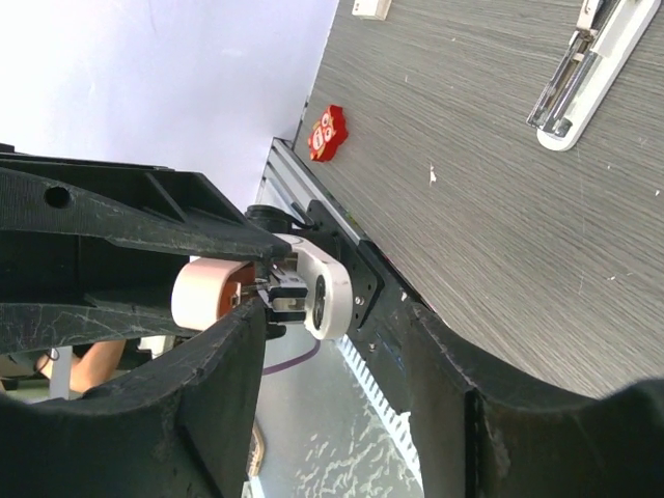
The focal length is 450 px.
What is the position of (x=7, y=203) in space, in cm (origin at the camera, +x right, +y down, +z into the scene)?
(-10.9, -1.5, 15.1)

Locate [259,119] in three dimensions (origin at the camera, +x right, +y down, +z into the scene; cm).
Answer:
(-11.9, -21.3, 74.4)

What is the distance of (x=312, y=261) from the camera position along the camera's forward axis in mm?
156

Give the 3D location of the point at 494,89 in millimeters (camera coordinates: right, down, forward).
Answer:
(133, -130, 365)

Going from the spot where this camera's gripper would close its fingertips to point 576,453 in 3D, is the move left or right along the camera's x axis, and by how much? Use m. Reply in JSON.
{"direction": "right", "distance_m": 0.024}

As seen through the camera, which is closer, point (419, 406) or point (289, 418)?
point (419, 406)

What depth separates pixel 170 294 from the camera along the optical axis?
182mm

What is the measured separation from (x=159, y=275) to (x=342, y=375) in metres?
0.362

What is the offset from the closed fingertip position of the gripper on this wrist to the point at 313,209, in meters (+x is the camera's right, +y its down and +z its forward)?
(-0.025, -0.074, 0.465)

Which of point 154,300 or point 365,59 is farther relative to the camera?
point 365,59

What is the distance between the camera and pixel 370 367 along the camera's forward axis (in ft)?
1.571

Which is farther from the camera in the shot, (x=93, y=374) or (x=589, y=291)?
(x=93, y=374)

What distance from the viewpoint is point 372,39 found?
0.533 metres

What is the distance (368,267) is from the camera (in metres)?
0.490

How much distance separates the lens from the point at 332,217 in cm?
57.3

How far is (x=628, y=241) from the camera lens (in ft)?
0.872

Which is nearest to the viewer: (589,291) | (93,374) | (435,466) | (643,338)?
(435,466)

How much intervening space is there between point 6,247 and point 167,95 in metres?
0.564

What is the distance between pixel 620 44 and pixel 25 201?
1.048 ft

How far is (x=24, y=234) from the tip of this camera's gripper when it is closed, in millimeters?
121

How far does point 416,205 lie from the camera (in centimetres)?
44.2

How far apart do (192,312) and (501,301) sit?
10.57 inches

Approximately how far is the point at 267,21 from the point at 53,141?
354mm

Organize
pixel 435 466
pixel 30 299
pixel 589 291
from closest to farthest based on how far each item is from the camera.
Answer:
pixel 435 466, pixel 30 299, pixel 589 291

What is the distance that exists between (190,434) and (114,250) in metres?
0.145

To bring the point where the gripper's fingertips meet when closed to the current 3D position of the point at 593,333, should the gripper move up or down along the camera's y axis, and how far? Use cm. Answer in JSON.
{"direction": "down", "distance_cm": 3.4}

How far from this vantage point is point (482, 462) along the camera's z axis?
6.2cm
